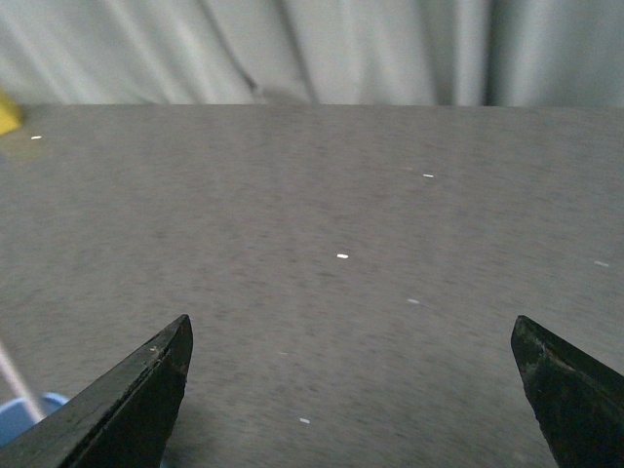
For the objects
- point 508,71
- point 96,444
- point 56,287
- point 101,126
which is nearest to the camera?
point 96,444

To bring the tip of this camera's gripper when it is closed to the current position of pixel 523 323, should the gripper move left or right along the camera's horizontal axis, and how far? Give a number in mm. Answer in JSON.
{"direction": "right", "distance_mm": 45}

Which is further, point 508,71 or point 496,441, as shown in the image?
point 508,71

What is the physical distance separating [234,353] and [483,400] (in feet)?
0.607

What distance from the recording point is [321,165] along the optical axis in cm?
43.6

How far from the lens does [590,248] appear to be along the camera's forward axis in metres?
0.311

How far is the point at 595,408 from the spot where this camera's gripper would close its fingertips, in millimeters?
54

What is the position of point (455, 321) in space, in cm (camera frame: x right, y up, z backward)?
(10.9, -6.3, -29.4)

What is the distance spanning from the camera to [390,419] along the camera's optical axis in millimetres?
259

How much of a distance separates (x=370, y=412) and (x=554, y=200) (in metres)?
0.250

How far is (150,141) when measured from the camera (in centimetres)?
53.1

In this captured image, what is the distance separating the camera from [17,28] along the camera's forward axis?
0.528m

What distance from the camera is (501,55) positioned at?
0.428 metres

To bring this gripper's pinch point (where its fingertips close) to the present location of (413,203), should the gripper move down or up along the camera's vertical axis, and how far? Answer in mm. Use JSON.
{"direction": "up", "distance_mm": 57}

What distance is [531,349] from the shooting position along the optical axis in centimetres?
9.2

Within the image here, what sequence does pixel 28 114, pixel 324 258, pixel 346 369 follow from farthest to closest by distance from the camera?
pixel 28 114 > pixel 324 258 > pixel 346 369

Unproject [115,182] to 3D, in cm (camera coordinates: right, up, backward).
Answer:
(-24.9, 7.1, -48.8)

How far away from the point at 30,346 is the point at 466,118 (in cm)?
50.3

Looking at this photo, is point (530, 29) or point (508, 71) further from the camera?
point (508, 71)

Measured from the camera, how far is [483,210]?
13.99 inches

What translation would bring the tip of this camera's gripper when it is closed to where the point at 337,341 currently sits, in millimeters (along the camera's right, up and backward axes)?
(12, -58, -201)

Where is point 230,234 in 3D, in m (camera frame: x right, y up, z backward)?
(-0.083, 0.004, -0.395)

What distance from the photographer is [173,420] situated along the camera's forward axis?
8.9 centimetres

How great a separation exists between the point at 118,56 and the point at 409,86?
39.3cm

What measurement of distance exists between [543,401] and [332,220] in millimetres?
300

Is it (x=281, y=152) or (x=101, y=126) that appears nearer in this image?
(x=281, y=152)

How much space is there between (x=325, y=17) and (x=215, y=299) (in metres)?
0.314
